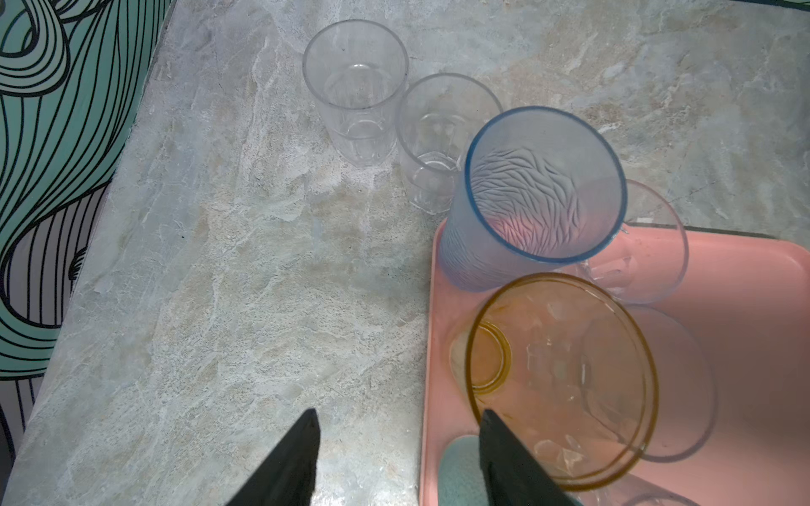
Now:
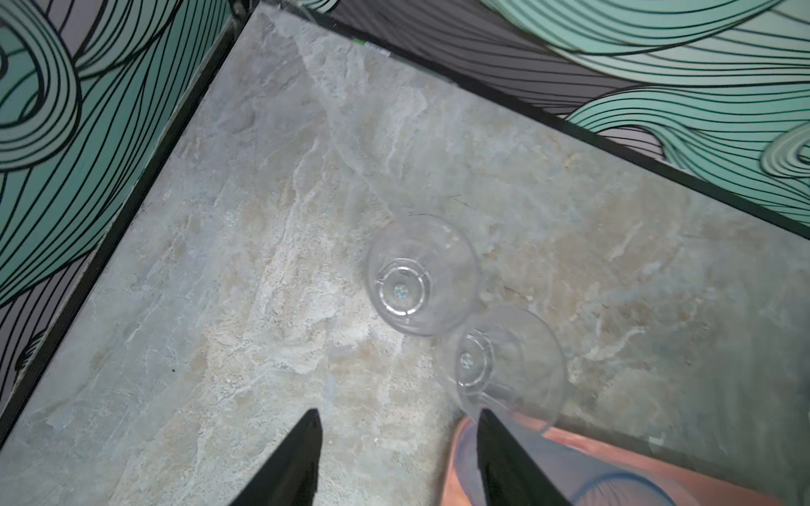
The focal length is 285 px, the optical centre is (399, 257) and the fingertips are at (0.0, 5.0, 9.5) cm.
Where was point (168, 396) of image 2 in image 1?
[183, 256]
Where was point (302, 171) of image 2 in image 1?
[259, 66]
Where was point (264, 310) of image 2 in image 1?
[247, 179]
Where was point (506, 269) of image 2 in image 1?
[461, 103]
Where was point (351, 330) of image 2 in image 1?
[326, 180]
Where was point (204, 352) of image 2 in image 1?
[205, 219]
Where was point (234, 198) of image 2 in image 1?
[206, 99]
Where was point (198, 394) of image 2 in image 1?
[206, 251]
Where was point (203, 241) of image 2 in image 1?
[187, 137]
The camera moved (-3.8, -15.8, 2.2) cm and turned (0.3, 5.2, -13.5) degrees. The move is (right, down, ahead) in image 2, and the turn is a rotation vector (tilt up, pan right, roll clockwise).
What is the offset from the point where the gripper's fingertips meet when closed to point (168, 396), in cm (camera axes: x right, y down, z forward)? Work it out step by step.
Same point in image 1: (183, 256)
Lens distortion: small
Corrected for the turn = (183, 256) rotated by (-0.3, -5.2, 13.5) degrees = (146, 200)
Parallax in y = 200 - 396 = -196 px
Pixels from centre = 200 - 257 = -57 px
Depth = (focal length · move down - pixels from centre · move ahead) / parallax = (285 · (-15.8) - (-57) · 2.2) / (-196) = (-4503 - (-125.4)) / (-196) = -4377.6 / (-196) = 22.3 cm
Right of the camera ≈ -18.1 cm
Down from the camera ≈ 10.2 cm
From the fingertips = (right, down, depth) - fingertips = (-18.1, 10.2, 22.3) - (0.0, 5.0, 9.5) = (-18.1, 5.2, 12.8) cm
If I closed now, would that point be between the fingertips? no
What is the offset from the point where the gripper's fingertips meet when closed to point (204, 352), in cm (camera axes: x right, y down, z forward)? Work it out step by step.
Same point in image 1: (205, 219)
Lens distortion: small
Corrected for the turn = (205, 219) rotated by (-0.3, -5.2, 13.5) degrees = (181, 168)
Parallax in y = 168 - 352 = -184 px
Pixels from centre = 168 - 257 = -89 px
Depth = (focal length · move down - pixels from centre · move ahead) / parallax = (285 · (-15.8) - (-89) · 2.2) / (-184) = (-4503 - (-195.8)) / (-184) = -4307.2 / (-184) = 23.4 cm
Right of the camera ≈ -16.0 cm
Down from the camera ≈ 7.3 cm
From the fingertips = (right, down, depth) - fingertips = (-16.0, 7.3, 23.4) - (0.0, 5.0, 9.5) = (-16.0, 2.3, 13.9) cm
If I closed now, would that point be between the fingertips? no
